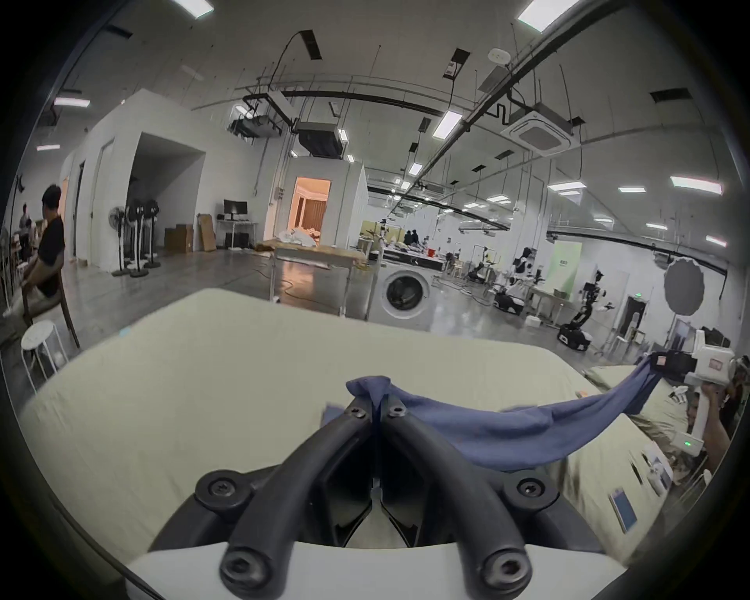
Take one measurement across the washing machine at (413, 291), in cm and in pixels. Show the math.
Real span ≈ 60.7 cm
Edge pixels: (374, 284), (435, 296)
Apparent span = sqrt((435 - 374)^2 + (296 - 284)^2) = 62 px
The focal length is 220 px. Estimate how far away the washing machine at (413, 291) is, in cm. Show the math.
Distance = focal length * real span / apparent span = 220 * 60.7 / 62 = 215.4 cm
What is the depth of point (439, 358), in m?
0.81
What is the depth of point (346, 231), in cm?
664.2
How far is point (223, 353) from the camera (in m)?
0.53
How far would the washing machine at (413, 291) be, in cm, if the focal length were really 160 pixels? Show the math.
Distance = focal length * real span / apparent span = 160 * 60.7 / 62 = 156.6 cm
